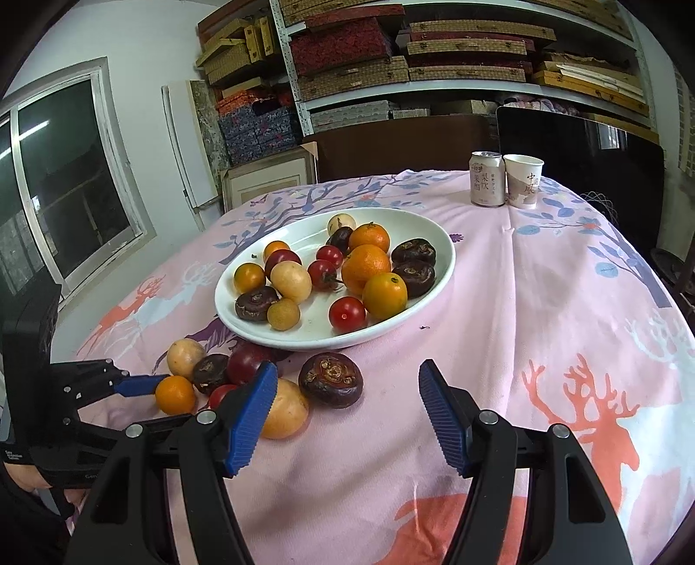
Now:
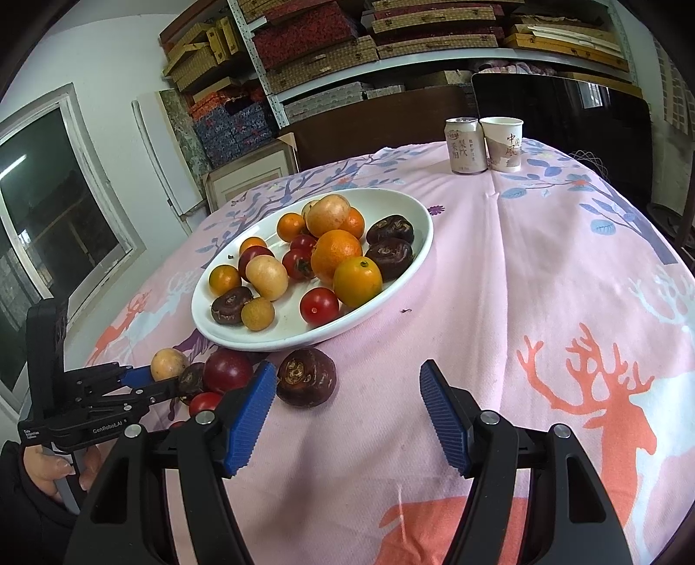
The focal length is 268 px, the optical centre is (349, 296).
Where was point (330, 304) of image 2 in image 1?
[358, 313]
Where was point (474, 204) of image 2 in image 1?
[491, 237]
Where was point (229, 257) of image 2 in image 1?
[252, 257]
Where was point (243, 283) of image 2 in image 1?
[267, 283]
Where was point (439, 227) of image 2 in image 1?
[458, 254]
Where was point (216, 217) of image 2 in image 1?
[235, 215]
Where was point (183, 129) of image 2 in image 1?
[208, 122]
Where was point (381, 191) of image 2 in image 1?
[406, 213]
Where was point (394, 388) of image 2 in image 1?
[412, 395]
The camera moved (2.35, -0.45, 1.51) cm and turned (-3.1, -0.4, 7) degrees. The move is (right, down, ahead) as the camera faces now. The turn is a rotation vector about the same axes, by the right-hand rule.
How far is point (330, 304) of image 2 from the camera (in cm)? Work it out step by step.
In image 1: (358, 313)
Lens distortion: small
With the camera's turn undone = (358, 313) rotated by (3.1, 0.4, -7) degrees = (361, 297)
Disparity in x = 361 − 330 = 31 px
Pixels from centre = 361 − 349 = 12 px
Depth = (focal length × move right − pixels from centre × move ahead) ÷ disparity = (268 × 2.35 − 12 × 1.51) ÷ 31 = (629.8 − 18.12) ÷ 31 = 611.68 ÷ 31 = 19.7 cm
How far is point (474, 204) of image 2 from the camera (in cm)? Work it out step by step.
In image 1: (491, 237)
Lens distortion: too large to triangulate
Depth ≈ 28.9 cm
